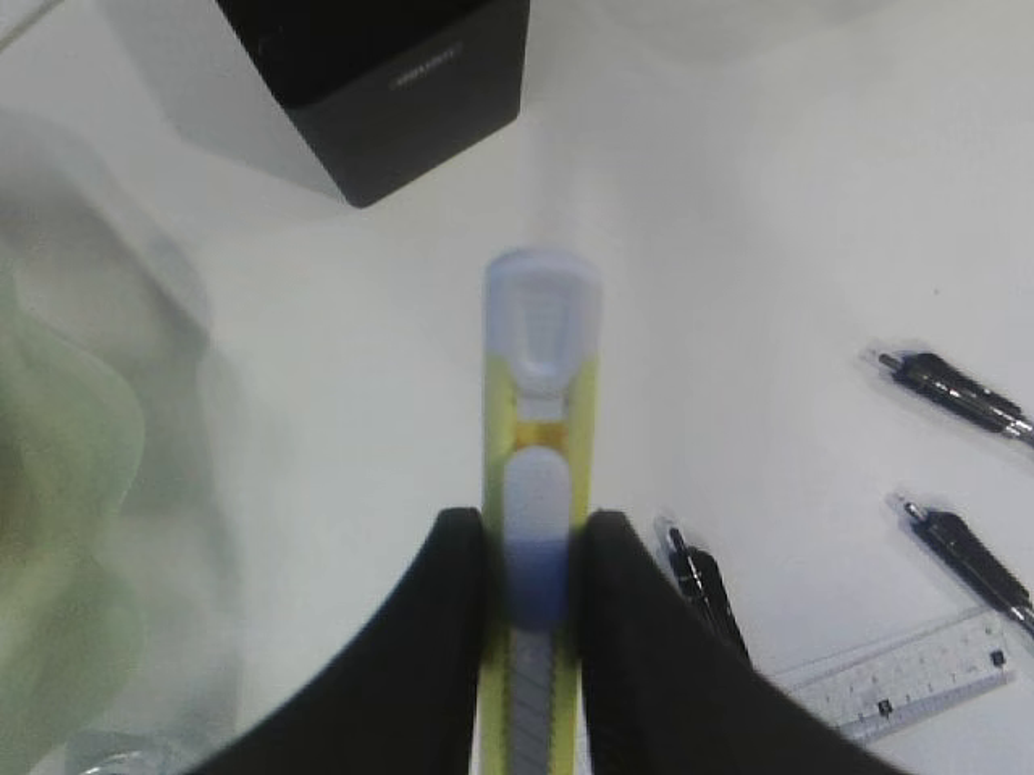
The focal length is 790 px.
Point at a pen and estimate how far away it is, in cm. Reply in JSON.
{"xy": [942, 532], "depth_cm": 29.5}
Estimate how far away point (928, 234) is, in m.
0.304
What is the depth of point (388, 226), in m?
0.296
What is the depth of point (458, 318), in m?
0.296
